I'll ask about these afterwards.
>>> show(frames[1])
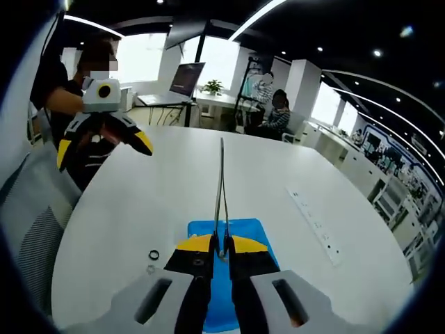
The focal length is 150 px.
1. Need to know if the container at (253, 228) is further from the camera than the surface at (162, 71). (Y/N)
N
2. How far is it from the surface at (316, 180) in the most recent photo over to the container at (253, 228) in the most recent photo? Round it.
46 cm
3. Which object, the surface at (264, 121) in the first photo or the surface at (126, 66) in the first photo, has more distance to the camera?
the surface at (126, 66) in the first photo
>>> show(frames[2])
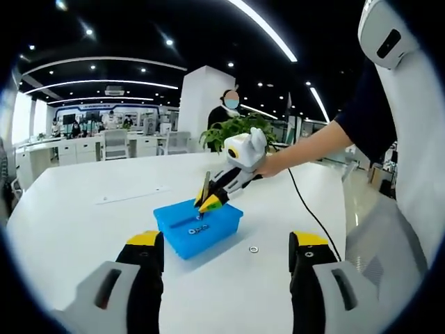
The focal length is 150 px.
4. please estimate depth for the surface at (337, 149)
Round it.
26 cm
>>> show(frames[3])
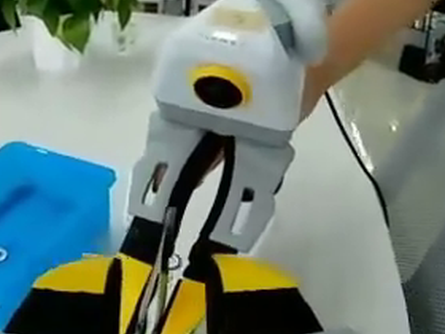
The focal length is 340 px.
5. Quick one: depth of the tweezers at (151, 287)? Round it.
16 cm
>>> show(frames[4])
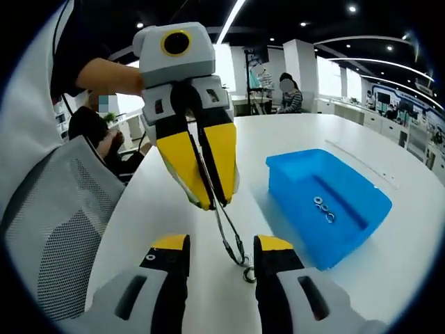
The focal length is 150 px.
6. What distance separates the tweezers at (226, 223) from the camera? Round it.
18 cm
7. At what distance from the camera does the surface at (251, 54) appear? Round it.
148 cm
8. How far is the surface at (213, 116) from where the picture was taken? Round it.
10 cm
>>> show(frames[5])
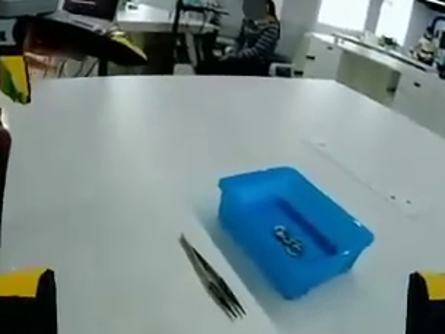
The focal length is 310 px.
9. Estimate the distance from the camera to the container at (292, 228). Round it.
40 cm
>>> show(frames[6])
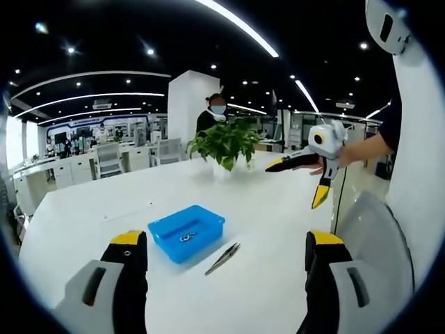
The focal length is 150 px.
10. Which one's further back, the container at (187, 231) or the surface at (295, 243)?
the container at (187, 231)
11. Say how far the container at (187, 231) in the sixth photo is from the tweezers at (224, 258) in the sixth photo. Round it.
14 cm
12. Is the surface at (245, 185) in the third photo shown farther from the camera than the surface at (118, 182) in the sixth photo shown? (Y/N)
N
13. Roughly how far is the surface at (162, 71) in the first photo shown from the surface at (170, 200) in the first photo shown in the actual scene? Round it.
453 cm
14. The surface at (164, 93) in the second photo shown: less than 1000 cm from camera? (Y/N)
Y
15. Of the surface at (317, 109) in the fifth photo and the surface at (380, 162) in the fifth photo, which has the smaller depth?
the surface at (380, 162) in the fifth photo
